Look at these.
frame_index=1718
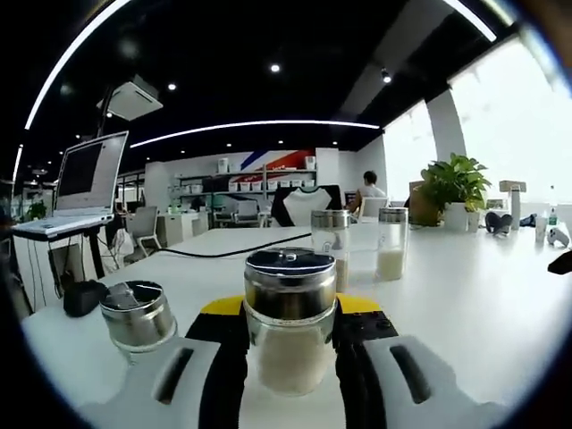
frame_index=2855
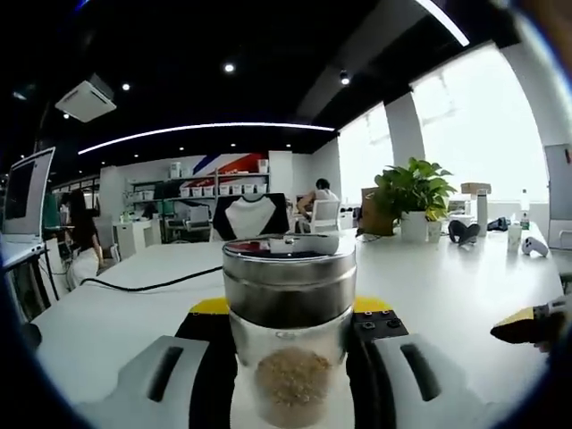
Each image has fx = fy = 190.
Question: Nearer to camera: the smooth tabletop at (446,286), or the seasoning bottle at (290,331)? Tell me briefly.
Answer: I'd say the seasoning bottle.

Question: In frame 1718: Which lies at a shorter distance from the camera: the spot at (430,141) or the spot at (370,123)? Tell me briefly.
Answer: The spot at (430,141) is nearer.

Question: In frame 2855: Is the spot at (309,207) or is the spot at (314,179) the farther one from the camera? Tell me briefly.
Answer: The spot at (314,179) is farther.

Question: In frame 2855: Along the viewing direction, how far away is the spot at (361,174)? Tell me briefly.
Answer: Its depth is about 3.49 m.

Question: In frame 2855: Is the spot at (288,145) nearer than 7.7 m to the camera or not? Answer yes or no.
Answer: Yes.

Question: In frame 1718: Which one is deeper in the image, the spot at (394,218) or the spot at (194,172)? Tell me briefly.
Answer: The spot at (194,172) is further away.

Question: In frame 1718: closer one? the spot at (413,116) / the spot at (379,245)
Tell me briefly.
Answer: The spot at (379,245), by the look of it.

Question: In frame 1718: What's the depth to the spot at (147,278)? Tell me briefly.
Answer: 0.27 m, roughly.

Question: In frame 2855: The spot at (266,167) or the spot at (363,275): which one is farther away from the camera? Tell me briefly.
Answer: The farther one is the spot at (266,167).

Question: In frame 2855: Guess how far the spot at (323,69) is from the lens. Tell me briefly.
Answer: It's roughly 2.14 m from the lens.

